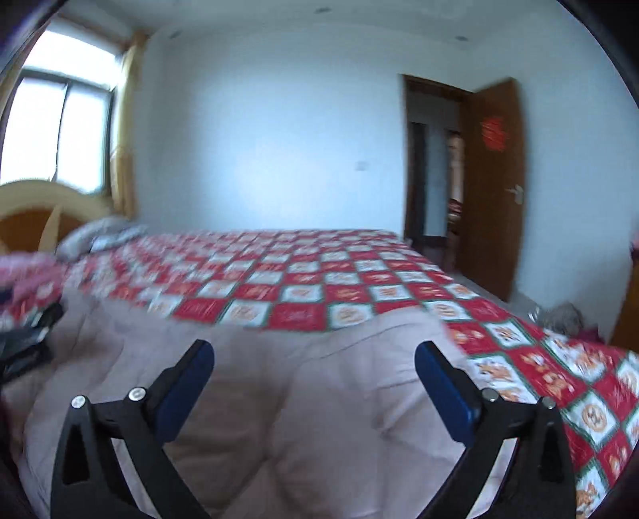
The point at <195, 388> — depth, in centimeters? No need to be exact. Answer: 8 cm
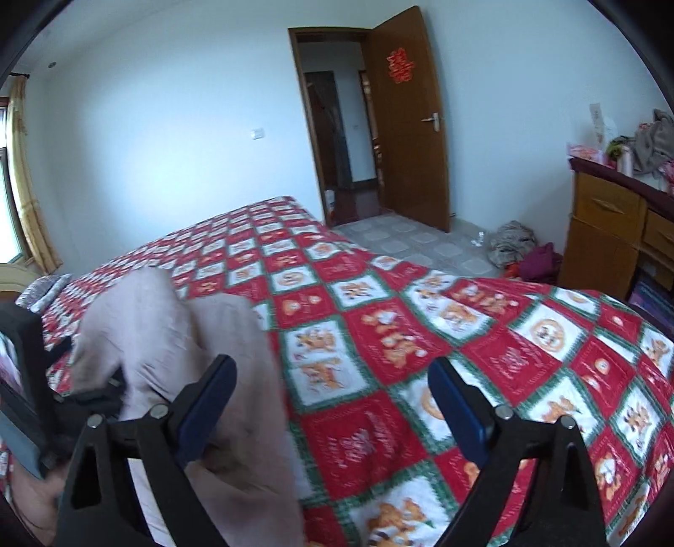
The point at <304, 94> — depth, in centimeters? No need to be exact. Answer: 178 cm
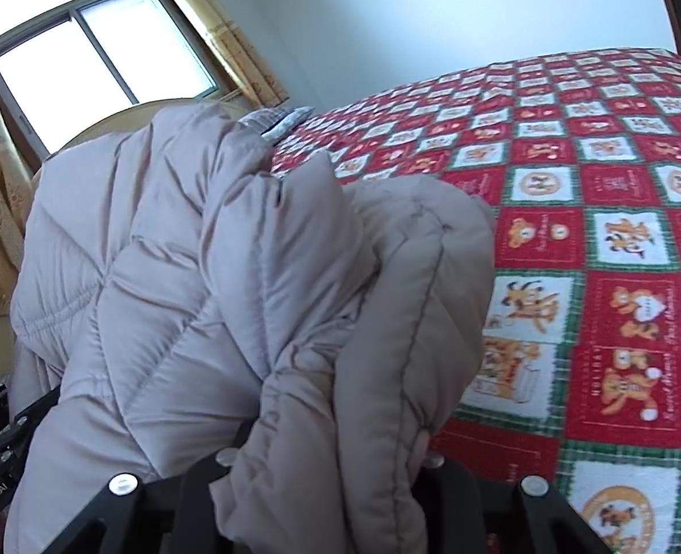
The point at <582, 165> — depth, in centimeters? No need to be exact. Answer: 34 cm
